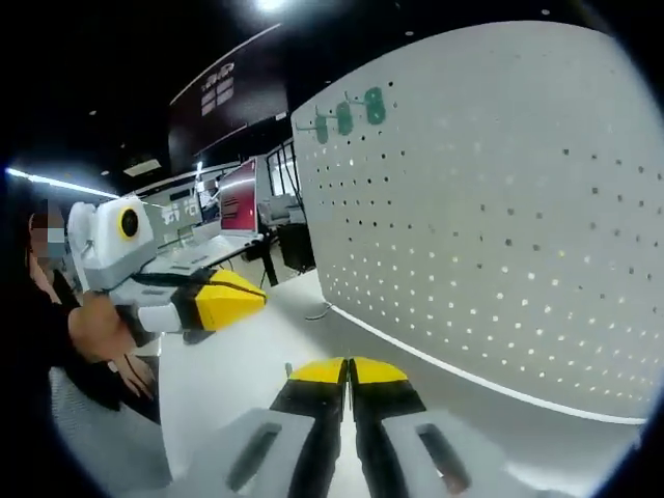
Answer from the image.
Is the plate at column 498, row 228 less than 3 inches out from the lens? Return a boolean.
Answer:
false
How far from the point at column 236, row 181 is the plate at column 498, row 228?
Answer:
My estimate is 30.4 inches.
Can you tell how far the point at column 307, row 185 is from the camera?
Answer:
Close to 13.7 inches.
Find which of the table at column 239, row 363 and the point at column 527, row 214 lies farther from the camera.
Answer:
the table at column 239, row 363
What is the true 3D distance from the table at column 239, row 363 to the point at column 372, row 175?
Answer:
It comes to 13.4 inches.
